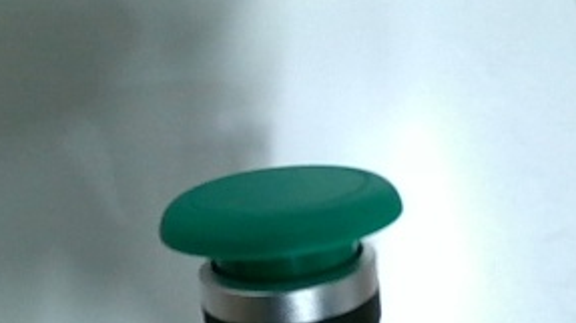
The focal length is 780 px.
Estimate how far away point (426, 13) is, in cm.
24.1
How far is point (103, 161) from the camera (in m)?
0.229
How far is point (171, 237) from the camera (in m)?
0.122
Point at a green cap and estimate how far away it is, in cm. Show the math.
Location: (273, 227)
Endpoints: (161, 235), (397, 216)
Size in the image = sqrt((397 - 161)**2 + (235 - 216)**2) = 237 px
Actual size ~ 3.7 cm
Depth = focal length * actual size / size in the image = 780 * 3.7 / 237 = 12.2 cm
